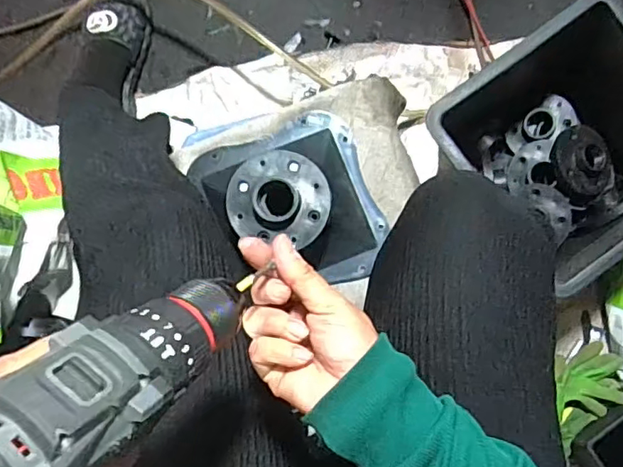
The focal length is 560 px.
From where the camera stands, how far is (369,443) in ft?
1.074

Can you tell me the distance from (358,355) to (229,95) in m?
0.630

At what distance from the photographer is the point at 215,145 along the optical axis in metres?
0.620

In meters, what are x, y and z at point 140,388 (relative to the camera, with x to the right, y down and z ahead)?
(-0.071, 0.067, 0.242)

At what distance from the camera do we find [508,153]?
2.537 ft

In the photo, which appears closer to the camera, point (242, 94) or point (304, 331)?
point (304, 331)

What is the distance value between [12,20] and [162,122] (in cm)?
34.0

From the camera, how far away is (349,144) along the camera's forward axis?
60.7cm

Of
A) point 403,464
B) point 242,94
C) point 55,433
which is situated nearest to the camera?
point 55,433

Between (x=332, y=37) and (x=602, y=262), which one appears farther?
(x=332, y=37)

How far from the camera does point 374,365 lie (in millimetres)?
336

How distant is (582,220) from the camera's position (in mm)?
732

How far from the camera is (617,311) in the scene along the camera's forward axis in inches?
29.63

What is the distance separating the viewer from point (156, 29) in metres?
0.912

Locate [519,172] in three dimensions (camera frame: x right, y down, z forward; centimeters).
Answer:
(29.4, -8.5, 75.8)

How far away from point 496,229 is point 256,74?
1.728 feet

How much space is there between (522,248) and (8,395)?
0.387 meters

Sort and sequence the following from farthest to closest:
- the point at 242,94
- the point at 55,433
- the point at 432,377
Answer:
the point at 242,94 → the point at 432,377 → the point at 55,433

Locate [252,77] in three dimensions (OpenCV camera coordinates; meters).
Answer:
(-0.081, -0.228, 0.873)

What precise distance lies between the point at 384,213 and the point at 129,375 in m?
0.398

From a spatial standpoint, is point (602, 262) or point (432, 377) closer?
point (432, 377)

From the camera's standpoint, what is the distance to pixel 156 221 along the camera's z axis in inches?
20.03

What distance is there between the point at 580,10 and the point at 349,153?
314 mm
